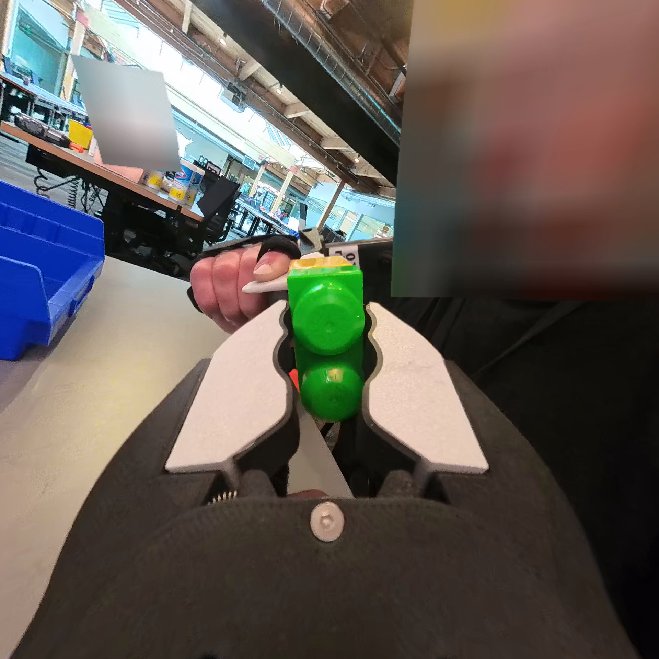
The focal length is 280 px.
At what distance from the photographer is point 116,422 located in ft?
0.815

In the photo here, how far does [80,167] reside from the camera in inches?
49.90

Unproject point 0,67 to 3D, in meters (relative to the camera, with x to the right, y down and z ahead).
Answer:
(-4.629, -3.692, 3.890)

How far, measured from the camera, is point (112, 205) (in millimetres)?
1347

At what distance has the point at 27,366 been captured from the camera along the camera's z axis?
0.252m

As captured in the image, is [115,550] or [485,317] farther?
[485,317]

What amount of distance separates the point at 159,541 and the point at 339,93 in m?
4.753

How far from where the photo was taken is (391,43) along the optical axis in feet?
10.548

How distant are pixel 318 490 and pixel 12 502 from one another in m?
0.230

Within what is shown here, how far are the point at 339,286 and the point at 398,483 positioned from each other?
0.069 metres

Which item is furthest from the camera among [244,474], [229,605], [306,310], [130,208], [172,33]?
[172,33]

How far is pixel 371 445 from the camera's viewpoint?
2.79 inches

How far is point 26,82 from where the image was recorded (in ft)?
12.822

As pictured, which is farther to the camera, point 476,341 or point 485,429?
point 476,341

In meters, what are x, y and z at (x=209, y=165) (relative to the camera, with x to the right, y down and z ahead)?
(-1.732, -2.361, 3.992)

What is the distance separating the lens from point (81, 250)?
380mm

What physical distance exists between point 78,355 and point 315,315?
0.321 metres

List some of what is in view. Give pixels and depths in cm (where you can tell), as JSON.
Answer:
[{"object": "green two-stud block", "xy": [326, 342], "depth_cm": 10.8}, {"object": "blue bin", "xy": [43, 278]}, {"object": "pale table", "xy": [107, 374], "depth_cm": 28.9}]
